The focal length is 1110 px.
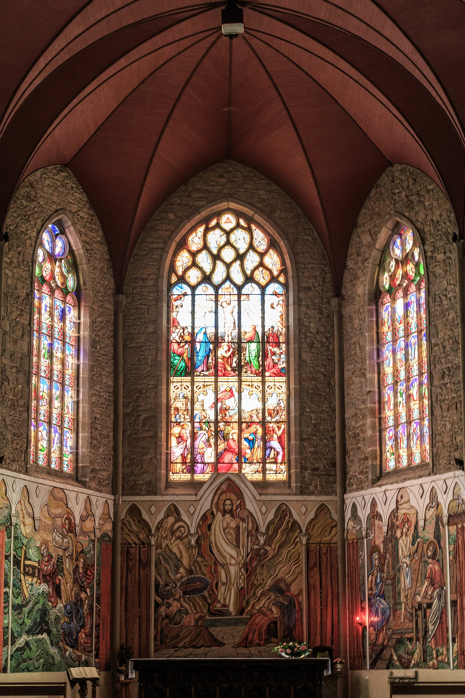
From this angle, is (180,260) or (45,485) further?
(180,260)

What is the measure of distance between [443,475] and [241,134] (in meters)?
7.48

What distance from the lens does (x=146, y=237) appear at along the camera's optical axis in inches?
820

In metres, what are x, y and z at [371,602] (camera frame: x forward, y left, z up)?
(18.45, -2.32, -4.22)

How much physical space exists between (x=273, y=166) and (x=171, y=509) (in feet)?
21.9

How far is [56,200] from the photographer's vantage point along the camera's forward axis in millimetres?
19297

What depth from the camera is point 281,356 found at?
2062cm

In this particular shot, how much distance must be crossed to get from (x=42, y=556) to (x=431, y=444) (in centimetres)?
641

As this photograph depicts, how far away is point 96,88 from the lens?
17828 millimetres

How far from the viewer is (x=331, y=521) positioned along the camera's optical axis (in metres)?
19.5

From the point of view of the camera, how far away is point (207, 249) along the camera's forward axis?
21.2m

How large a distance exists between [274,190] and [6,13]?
25.5ft

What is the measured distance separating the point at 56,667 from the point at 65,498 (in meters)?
2.68

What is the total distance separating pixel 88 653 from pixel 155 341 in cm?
565

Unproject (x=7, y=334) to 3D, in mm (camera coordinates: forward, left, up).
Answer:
(17406, 3537, 231)

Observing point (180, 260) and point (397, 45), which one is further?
point (180, 260)

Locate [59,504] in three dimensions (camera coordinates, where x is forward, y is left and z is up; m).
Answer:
(18.03, 2.83, -2.53)

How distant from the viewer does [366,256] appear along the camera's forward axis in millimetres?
20125

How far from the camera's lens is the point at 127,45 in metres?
17.1

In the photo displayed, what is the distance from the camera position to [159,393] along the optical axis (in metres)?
20.0
